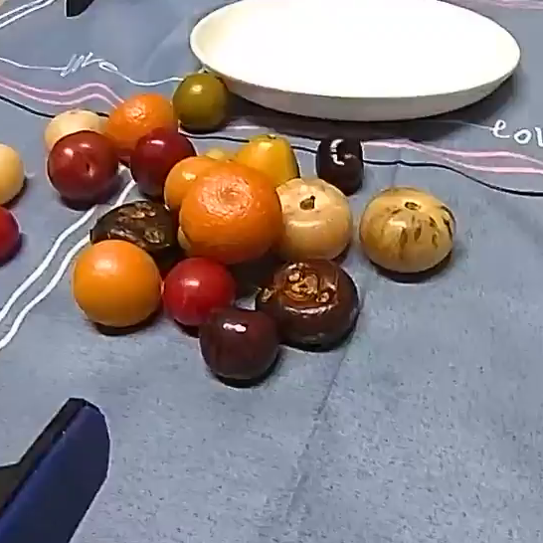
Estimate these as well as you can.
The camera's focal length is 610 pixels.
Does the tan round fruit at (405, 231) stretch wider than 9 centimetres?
No
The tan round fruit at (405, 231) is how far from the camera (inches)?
10.8 inches
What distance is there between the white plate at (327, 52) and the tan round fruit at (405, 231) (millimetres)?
272 millimetres
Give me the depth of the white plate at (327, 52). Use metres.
0.497 metres
